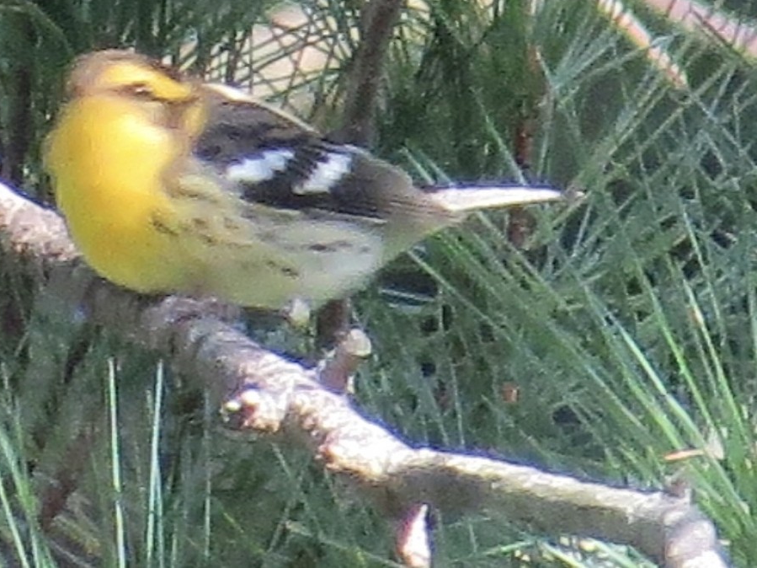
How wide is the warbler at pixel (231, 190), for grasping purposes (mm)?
That'd be about 41 millimeters.
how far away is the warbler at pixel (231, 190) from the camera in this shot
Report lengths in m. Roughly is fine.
Roughly 0.52 meters from the viewpoint.
